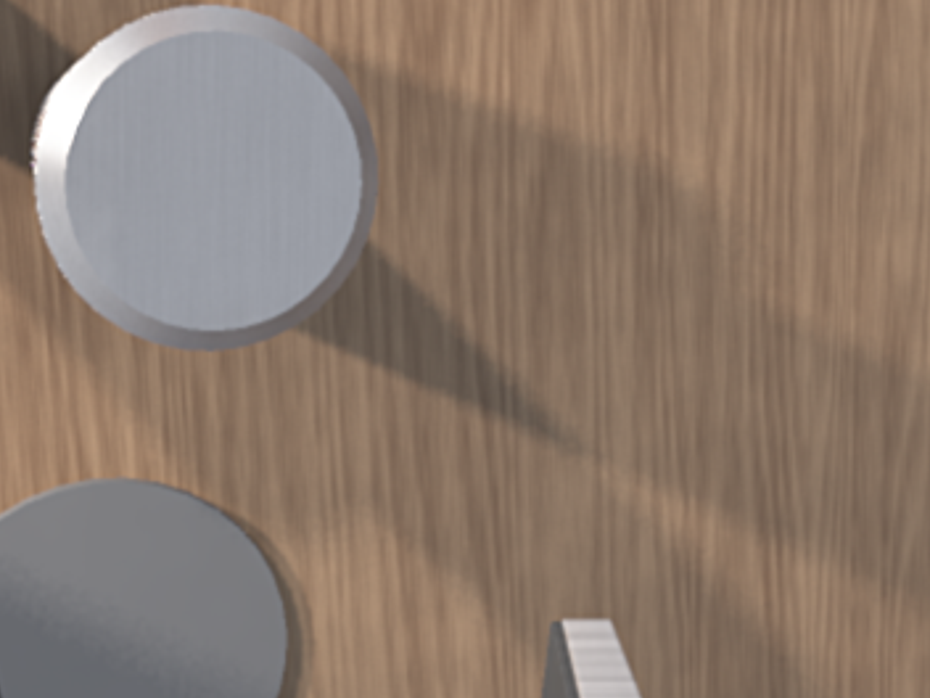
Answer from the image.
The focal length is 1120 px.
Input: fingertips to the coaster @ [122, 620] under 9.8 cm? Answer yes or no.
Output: no
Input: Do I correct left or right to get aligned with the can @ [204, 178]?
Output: Confirmed: left.
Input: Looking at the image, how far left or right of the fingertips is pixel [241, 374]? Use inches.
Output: 0.7 in to the left, roughly.
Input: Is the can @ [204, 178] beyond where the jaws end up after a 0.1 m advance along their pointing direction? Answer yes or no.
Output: no
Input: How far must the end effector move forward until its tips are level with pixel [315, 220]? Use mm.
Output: Looks like 68 mm.
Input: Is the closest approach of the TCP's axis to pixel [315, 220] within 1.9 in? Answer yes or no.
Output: yes
